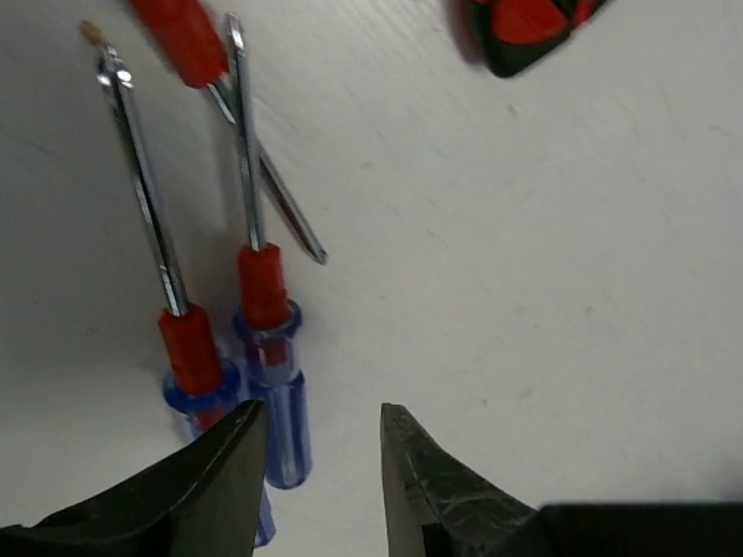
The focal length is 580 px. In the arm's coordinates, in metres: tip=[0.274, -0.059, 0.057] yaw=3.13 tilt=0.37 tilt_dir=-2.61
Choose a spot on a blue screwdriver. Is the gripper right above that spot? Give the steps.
Blue screwdriver: pixel (267, 321)
Going straight down, the gripper lands at: (291, 345)
Error right in the image: about -0.006 m
Error up in the image: about 0.009 m
Image right, in the arm's axes = (cos(yaw), sin(yaw)) = (cos(3.13), sin(3.13)) = (-1.000, 0.012)
Image up, in the arm's axes = (-sin(yaw), cos(yaw)) = (-0.012, -1.000)
Move = error right * image right + error up * image up = -0.006 * (-1.000, 0.012) + 0.009 * (-0.012, -1.000) = (0.006, -0.009) m
Target = tip + move = (0.274, -0.059) + (0.006, -0.009) = (0.280, -0.068) m
Length of the move = sqrt(0.006^2 + (-0.009)^2) = 0.011 m
Lined up (within 0.02 m)? 0.011 < 0.02, so yes
